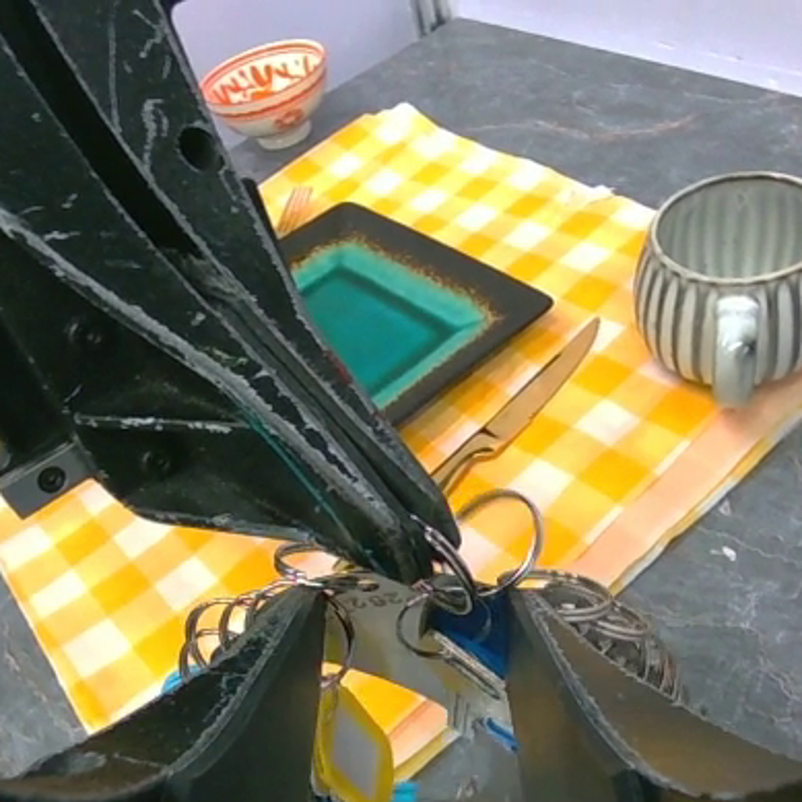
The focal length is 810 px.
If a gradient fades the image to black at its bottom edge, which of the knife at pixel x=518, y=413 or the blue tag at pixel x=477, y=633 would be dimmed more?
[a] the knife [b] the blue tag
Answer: b
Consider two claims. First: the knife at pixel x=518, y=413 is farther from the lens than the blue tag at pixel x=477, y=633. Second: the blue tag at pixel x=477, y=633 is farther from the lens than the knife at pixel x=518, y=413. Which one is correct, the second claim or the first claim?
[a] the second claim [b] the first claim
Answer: b
